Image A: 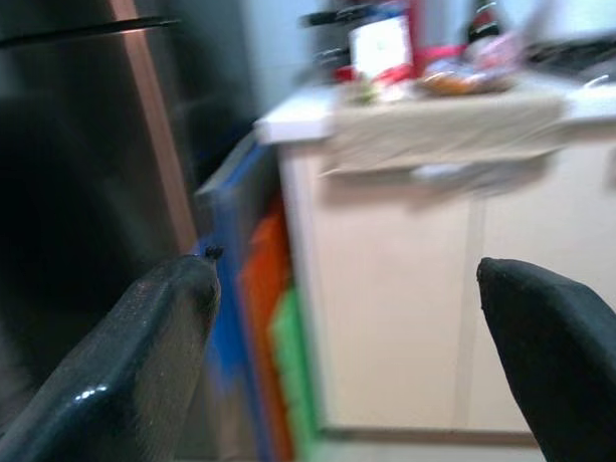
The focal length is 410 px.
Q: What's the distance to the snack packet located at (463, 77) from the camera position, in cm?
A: 56.5 cm.
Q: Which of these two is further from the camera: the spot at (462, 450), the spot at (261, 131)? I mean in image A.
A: The spot at (462, 450).
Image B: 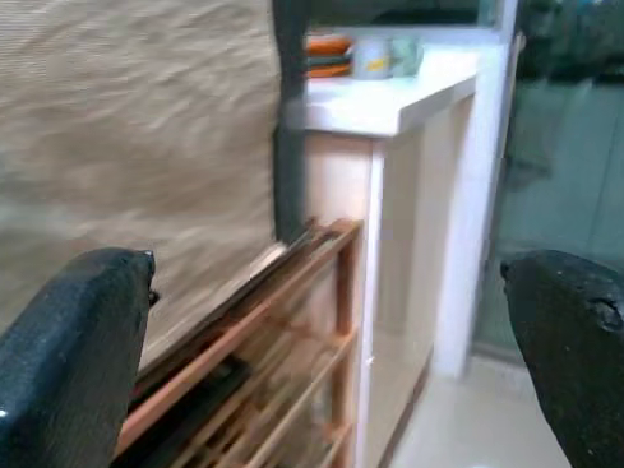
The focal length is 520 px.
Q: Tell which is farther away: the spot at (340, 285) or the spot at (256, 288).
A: The spot at (340, 285).
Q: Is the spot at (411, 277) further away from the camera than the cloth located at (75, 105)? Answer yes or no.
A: Yes.
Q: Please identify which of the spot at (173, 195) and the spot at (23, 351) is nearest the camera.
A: The spot at (23, 351).
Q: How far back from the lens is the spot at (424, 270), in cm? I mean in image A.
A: 68.4 cm.
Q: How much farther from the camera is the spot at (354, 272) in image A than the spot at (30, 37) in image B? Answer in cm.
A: 44.5 cm.
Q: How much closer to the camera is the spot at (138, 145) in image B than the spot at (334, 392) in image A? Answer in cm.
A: 50.1 cm.
